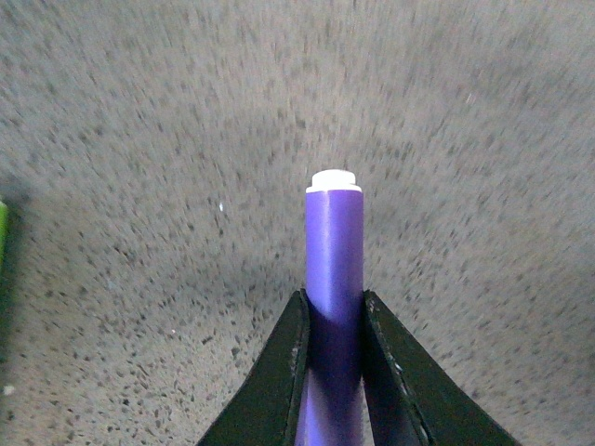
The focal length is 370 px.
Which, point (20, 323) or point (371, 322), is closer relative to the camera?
point (371, 322)

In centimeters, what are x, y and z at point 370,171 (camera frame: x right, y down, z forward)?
(3.1, -2.4, 15.9)

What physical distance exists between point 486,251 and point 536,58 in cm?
10.7

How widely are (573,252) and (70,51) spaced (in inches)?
9.20

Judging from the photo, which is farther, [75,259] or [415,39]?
[415,39]

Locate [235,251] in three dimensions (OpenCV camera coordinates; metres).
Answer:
(-0.024, 0.009, 0.143)

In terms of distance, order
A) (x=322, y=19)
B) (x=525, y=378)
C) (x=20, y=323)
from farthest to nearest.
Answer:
(x=322, y=19), (x=525, y=378), (x=20, y=323)

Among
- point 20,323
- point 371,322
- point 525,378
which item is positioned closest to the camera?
point 371,322

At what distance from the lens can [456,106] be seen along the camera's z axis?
0.566ft

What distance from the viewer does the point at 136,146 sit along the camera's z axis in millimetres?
146

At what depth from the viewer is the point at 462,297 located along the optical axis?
0.153m

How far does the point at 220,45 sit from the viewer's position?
0.162m

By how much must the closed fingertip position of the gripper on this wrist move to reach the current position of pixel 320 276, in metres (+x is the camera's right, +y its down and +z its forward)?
(-0.003, -0.010, -0.012)

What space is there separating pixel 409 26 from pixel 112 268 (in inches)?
6.79

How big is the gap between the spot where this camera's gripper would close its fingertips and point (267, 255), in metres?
0.049

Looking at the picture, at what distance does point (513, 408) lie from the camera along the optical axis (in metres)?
0.147

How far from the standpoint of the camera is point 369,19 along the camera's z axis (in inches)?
6.95

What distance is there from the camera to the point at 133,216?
140mm

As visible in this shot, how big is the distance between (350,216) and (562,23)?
0.638 ft

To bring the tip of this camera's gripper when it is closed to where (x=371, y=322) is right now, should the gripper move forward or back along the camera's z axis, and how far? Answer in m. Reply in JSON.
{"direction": "back", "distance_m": 0.018}

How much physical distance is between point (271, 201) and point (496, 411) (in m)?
0.123

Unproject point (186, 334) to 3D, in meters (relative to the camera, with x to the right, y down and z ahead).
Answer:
(-0.040, 0.038, 0.134)

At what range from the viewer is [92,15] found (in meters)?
0.156

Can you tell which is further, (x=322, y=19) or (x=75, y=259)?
(x=322, y=19)

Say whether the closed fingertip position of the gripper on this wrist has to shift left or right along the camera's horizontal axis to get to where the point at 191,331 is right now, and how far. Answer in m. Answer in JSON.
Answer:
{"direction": "left", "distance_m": 0.048}

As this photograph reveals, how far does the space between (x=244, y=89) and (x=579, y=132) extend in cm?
16.3

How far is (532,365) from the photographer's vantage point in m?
0.152
